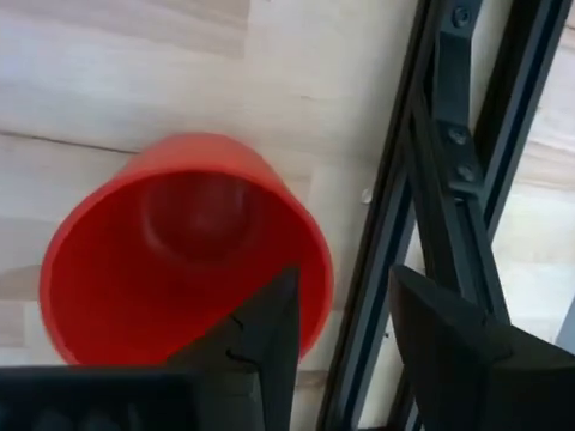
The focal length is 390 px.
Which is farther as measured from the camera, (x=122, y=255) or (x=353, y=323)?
(x=353, y=323)

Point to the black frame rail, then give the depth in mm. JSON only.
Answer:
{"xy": [440, 205], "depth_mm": 156}

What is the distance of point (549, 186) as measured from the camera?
24.1cm

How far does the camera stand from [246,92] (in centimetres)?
19.1

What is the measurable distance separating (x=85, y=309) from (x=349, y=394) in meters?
0.177

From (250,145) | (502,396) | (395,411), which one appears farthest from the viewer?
(395,411)

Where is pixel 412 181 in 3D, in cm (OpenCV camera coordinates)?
(6.0, -1.6, 18.0)

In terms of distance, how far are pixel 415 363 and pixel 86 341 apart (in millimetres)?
99

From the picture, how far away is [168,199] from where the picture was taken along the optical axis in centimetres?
19.8

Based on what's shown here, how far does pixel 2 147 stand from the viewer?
18.1cm

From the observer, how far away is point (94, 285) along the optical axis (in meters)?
0.143

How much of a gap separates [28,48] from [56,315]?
122 millimetres

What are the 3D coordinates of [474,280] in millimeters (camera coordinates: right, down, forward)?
(73, 25, 146)

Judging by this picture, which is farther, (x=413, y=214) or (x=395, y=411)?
(x=395, y=411)

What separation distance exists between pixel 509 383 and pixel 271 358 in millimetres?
36

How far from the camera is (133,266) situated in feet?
0.589

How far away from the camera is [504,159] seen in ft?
0.701

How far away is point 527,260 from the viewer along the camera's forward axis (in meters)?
0.258
